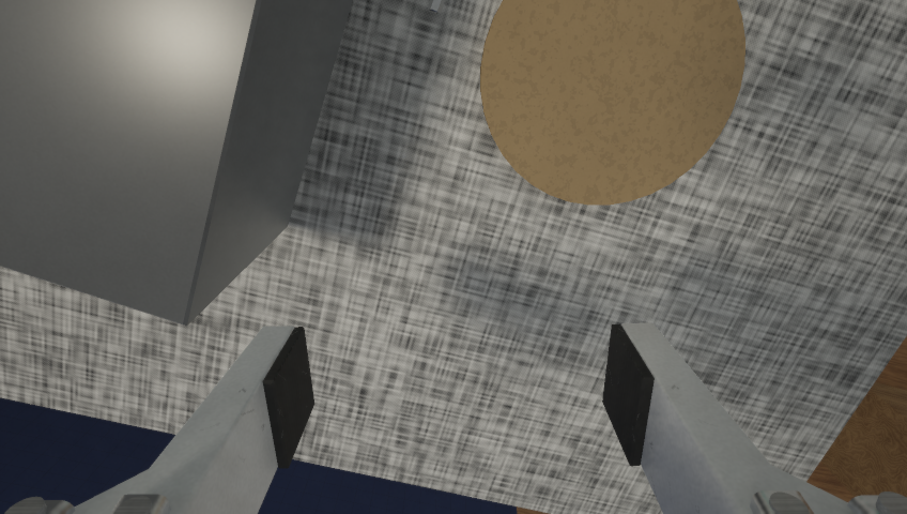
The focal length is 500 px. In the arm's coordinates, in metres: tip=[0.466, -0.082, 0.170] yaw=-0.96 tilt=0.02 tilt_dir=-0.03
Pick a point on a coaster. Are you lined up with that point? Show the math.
Coaster: pixel (610, 91)
Going straight down, the gripper lands at: (454, 245)
Error right in the picture ≈ 0.057 m
Error up in the picture ≈ 0.061 m
Picture right, in the arm's axes = (cos(yaw), sin(yaw)) = (cos(-0.96), sin(-0.96)) = (0.574, -0.819)
Picture up, in the arm's axes = (-sin(yaw), cos(yaw)) = (0.819, 0.574)
Move = error right * picture right + error up * picture up = 0.057 * (0.574, -0.819) + 0.061 * (0.819, 0.574) = (0.083, -0.012) m
New position = tip + move = (0.466, -0.082) + (0.083, -0.012) = (0.549, -0.094) m
Distance to move = sqrt(0.083^2 + (-0.012)^2) = 0.084 m
Lined up (within 0.02 m)? 0.084 >= 0.02, so no
